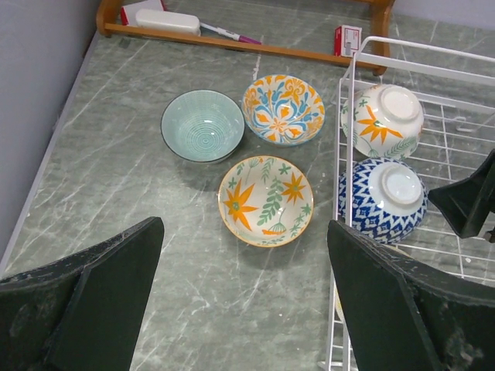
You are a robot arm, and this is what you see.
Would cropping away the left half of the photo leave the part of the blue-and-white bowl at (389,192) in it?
yes

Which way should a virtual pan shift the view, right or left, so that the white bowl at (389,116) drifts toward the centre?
right

